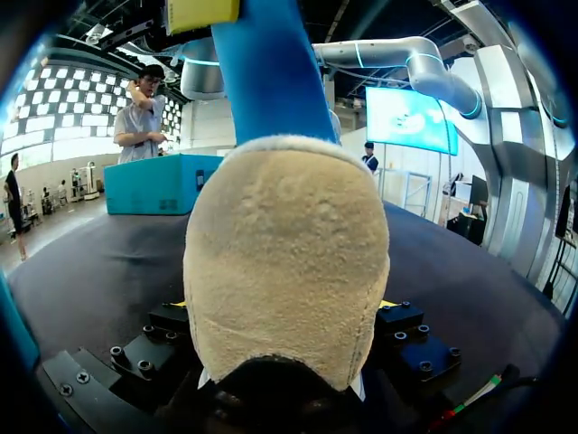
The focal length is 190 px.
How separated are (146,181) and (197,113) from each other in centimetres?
696.5

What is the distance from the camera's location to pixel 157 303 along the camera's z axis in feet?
0.43

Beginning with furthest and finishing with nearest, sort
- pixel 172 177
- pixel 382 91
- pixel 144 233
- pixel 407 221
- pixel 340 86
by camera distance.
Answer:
1. pixel 340 86
2. pixel 382 91
3. pixel 407 221
4. pixel 172 177
5. pixel 144 233

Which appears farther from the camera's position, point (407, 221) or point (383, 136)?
point (383, 136)

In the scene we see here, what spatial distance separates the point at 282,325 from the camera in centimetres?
4.5

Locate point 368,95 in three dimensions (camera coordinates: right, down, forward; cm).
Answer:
(86.3, -133.2, 156.7)

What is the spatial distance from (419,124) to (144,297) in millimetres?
2181

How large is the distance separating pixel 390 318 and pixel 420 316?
0.056 feet

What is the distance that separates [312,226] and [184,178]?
0.42 m

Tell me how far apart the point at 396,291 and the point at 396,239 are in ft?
0.55

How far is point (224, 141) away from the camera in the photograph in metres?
5.71

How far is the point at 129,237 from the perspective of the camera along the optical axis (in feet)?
0.83

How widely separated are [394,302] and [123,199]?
59.8 centimetres

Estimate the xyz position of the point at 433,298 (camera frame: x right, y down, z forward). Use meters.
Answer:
(0.151, 0.080, 0.144)

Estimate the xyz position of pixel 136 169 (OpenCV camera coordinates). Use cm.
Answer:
(-36.8, -12.7, 34.7)

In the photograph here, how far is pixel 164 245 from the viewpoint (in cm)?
24.4

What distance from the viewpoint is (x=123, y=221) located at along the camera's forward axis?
329mm

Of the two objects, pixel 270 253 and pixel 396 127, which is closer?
pixel 270 253

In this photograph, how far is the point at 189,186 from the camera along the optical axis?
1.351 ft

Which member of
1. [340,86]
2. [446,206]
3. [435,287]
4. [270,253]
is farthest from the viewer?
[340,86]

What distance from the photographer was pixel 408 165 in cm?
285.3

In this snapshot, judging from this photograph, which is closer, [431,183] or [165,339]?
[165,339]

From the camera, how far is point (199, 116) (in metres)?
5.50
